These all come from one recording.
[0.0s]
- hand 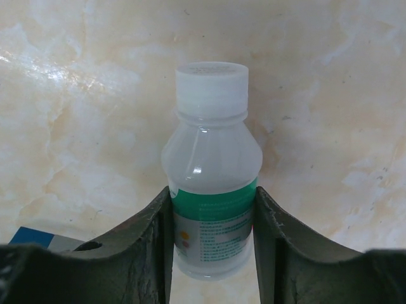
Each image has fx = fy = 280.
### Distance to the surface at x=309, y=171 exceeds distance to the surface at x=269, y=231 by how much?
8.3 cm.

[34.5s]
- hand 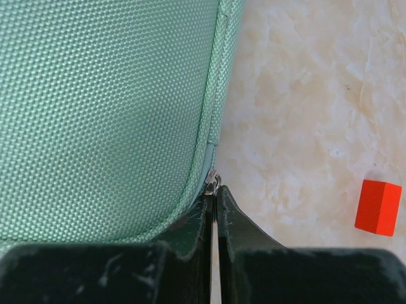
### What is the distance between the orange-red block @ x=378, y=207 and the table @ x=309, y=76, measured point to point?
14.0 cm.

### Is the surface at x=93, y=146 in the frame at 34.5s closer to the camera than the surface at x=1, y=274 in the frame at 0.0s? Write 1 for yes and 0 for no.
0

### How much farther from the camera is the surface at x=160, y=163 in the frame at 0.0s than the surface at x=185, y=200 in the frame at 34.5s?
3.4 cm.

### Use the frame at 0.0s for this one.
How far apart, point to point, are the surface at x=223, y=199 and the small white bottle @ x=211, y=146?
2.3 cm.

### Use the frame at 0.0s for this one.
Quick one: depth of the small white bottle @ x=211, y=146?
11.0 cm.

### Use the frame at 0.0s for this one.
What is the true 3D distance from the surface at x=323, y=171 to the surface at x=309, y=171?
0.9 cm.

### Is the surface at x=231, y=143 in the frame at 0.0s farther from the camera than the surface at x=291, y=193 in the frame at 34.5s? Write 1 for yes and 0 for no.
0

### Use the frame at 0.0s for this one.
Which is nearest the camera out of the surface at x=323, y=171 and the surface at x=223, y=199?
The surface at x=223, y=199.

